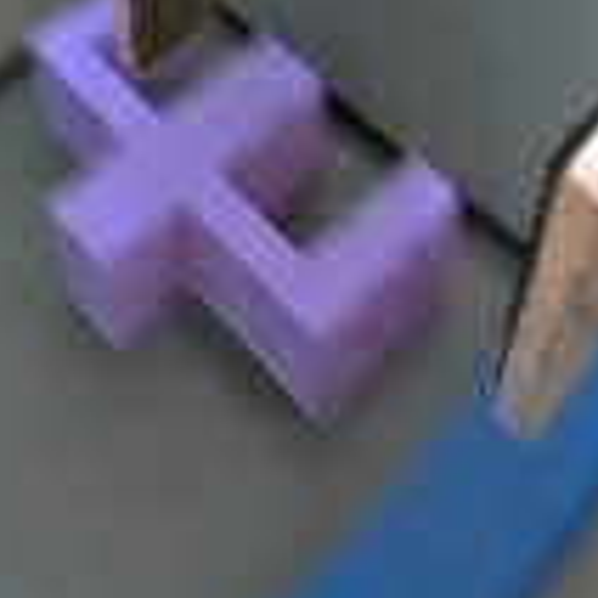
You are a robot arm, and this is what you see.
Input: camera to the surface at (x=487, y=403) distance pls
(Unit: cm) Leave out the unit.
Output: 24.2
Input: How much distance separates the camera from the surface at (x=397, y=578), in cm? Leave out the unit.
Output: 21.4
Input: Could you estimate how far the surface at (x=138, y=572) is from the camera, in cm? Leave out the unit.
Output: 25.5
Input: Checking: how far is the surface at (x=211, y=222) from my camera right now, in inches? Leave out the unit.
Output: 11.3
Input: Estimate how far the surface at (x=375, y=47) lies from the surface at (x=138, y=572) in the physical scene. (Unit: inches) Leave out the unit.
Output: 7.0
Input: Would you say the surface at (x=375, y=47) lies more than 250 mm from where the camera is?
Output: Yes.
